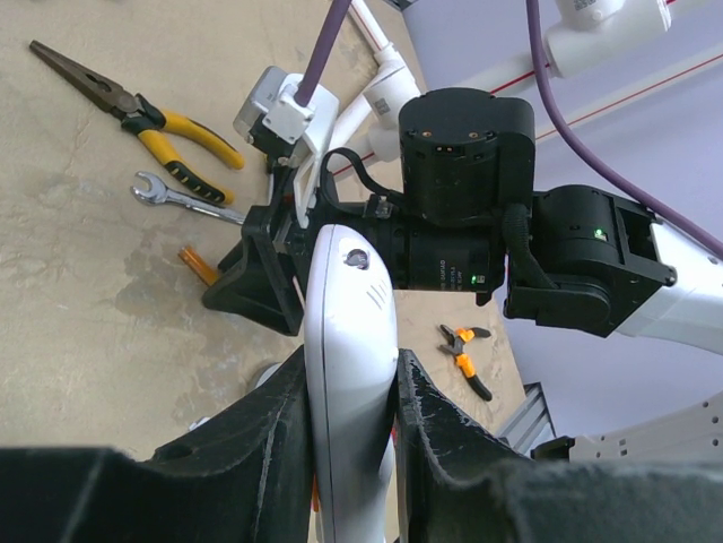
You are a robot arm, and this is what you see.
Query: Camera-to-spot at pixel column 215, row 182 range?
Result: approx. 414 millimeters
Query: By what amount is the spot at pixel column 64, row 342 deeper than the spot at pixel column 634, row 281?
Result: approx. 42 millimeters
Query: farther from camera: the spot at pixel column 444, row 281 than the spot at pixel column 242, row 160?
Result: no
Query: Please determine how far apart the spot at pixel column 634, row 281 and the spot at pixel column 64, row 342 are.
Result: approx. 323 millimeters
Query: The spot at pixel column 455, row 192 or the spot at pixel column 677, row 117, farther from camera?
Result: the spot at pixel column 677, row 117
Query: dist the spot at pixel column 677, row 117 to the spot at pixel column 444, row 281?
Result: approx. 605 millimeters
